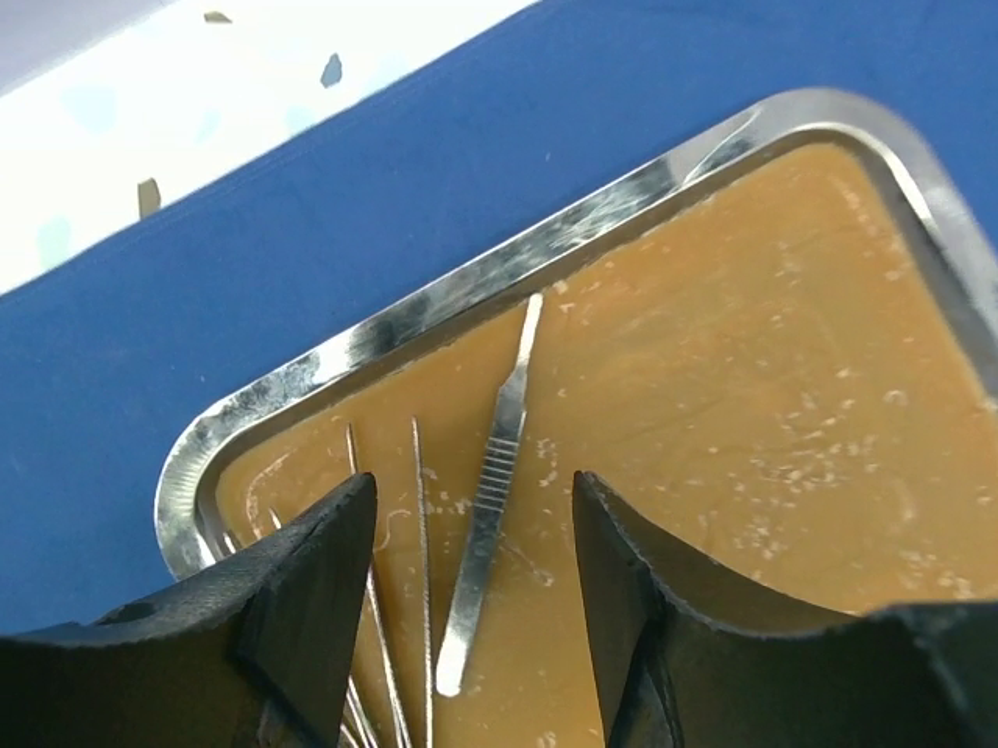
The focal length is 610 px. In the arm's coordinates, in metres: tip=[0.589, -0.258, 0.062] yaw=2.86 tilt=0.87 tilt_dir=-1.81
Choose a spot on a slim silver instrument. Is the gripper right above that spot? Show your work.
Slim silver instrument: pixel (510, 404)
Spot straight below the gripper: (486, 461)
Error right in the image ≈ 0.007 m
Error up in the image ≈ 0.018 m
Image right, in the arm's axes = (cos(yaw), sin(yaw)) = (cos(2.86), sin(2.86)) = (-0.961, 0.278)
Image up, in the arm's axes = (-sin(yaw), cos(yaw)) = (-0.278, -0.961)
Move = error right × image right + error up × image up = 0.007 × (-0.961, 0.278) + 0.018 × (-0.278, -0.961) = (-0.012, -0.015) m
New position = tip + move = (0.589, -0.258) + (-0.012, -0.015) = (0.577, -0.273) m
Distance to move = √((-0.012)² + (-0.015)²) = 0.019 m
Lined up (within 0.02 m)? 0.019 < 0.02, so yes
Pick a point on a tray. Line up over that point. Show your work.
Tray: pixel (955, 257)
Spot straight below the gripper: (486, 461)
Error right in the image ≈ 0.141 m
Error up in the image ≈ 0.063 m
Image right, in the arm's axes = (cos(yaw), sin(yaw)) = (cos(2.86), sin(2.86)) = (-0.961, 0.278)
Image up, in the arm's axes = (-sin(yaw), cos(yaw)) = (-0.278, -0.961)
Move = error right × image right + error up × image up = 0.141 × (-0.961, 0.278) + 0.063 × (-0.278, -0.961) = (-0.153, -0.021) m
New position = tip + move = (0.589, -0.258) + (-0.153, -0.021) = (0.436, -0.279) m
Distance to move = √((-0.153)² + (-0.021)²) = 0.154 m
Lined up before moving (within 0.02 m)? 0.154 ≥ 0.02, so no
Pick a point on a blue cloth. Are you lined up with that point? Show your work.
Blue cloth: pixel (198, 299)
Spot straight below the gripper: (486, 461)
Error right in the image ≈ -0.092 m
Error up in the image ≈ 0.051 m
Image right, in the arm's axes = (cos(yaw), sin(yaw)) = (cos(2.86), sin(2.86)) = (-0.961, 0.278)
Image up, in the arm's axes = (-sin(yaw), cos(yaw)) = (-0.278, -0.961)
Move = error right × image right + error up × image up = -0.092 × (-0.961, 0.278) + 0.051 × (-0.278, -0.961) = (0.074, -0.075) m
New position = tip + move = (0.589, -0.258) + (0.074, -0.075) = (0.663, -0.333) m
Distance to move = √(0.074² + (-0.075)²) = 0.105 m
Lined up (within 0.02 m)? 0.105 ≥ 0.02, so no
